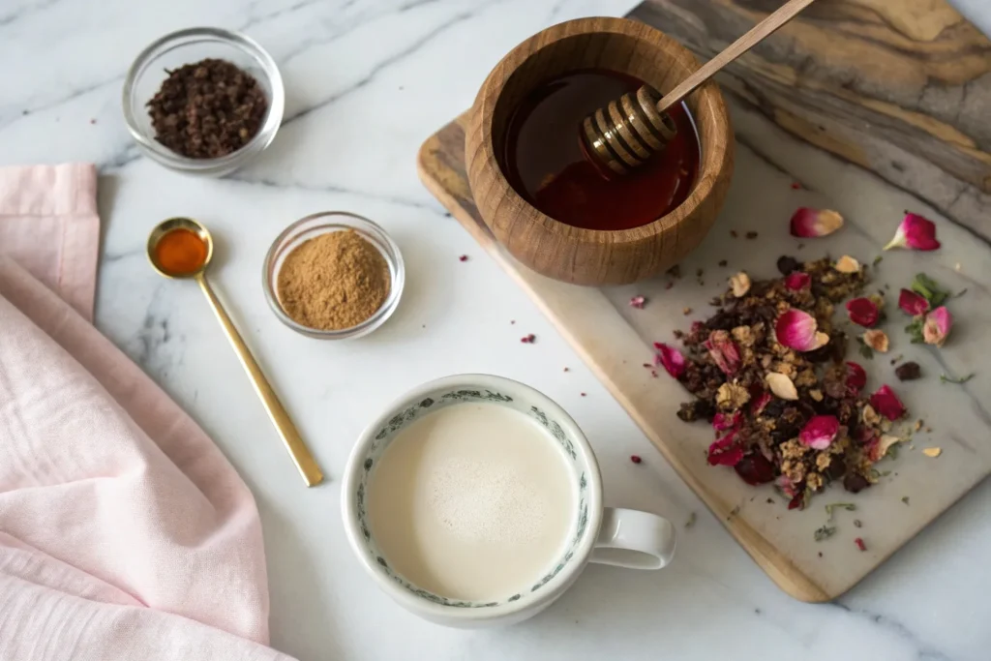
The clear glass bowl at pixel (192, 53) appears at a camera distance of 57.2 centimetres.
In camera coordinates, the glass bowl of cacao nib at pixel (204, 101) has a depth of 55.3 centimetres.
From the viewpoint of this photo, the gold teaspoon is 53.4 centimetres away.
The z-distance from the camera to the wooden honey bowl at pixel (560, 236) is 48.1 centimetres.
The estimated depth of the white ceramic mug from the camera is 47.0 centimetres.
